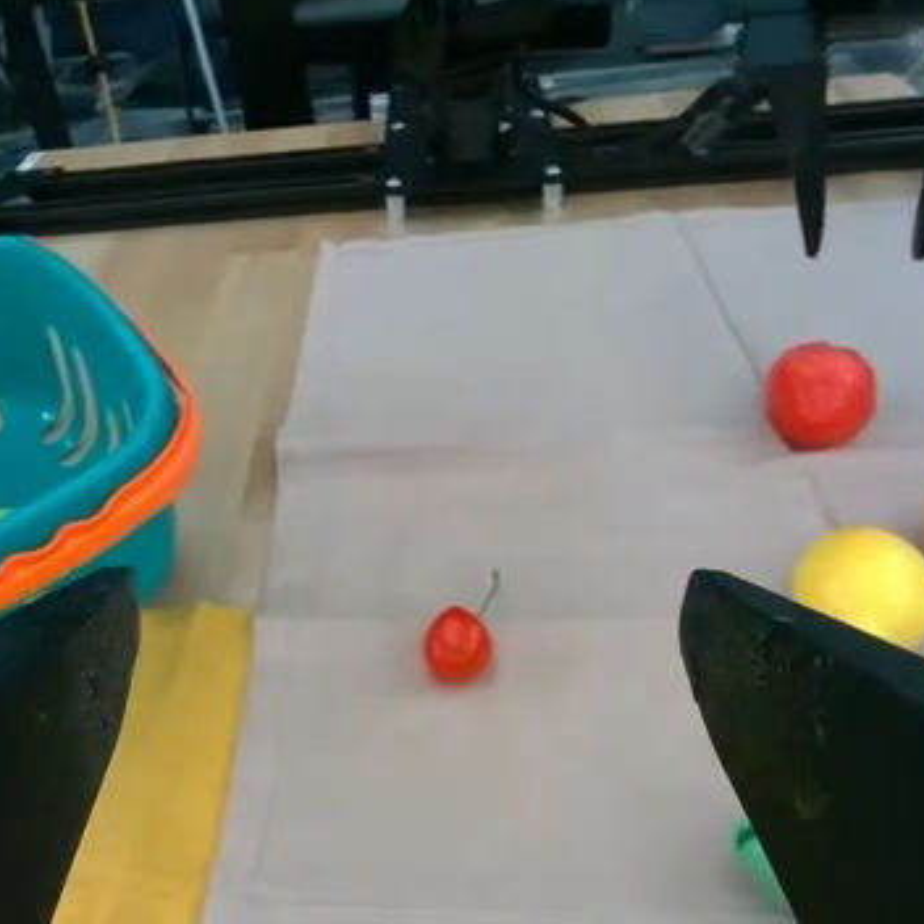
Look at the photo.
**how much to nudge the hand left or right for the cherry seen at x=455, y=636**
It's 3.0cm right.

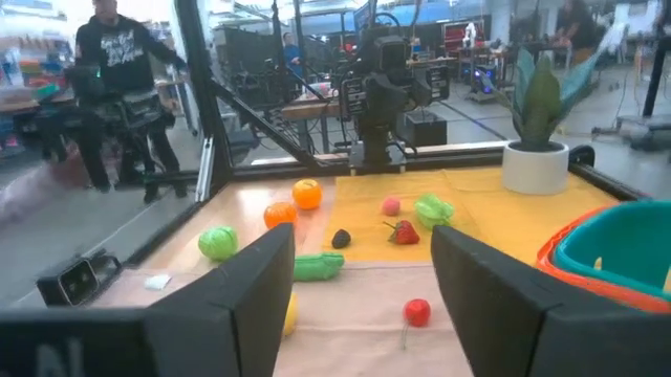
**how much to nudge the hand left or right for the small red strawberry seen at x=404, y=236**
It's 8.3cm right.

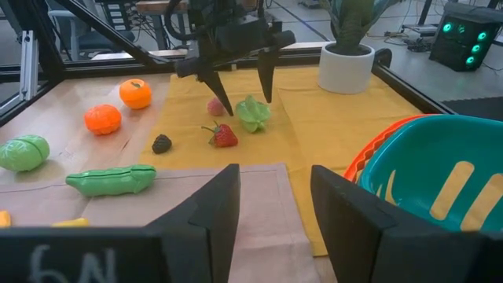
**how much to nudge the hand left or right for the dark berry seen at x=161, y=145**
It's 13.3cm left.

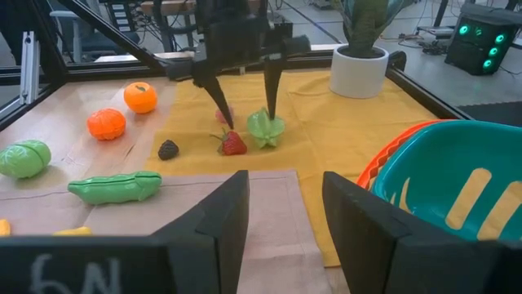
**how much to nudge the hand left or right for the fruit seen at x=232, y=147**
It's 4.6cm left.

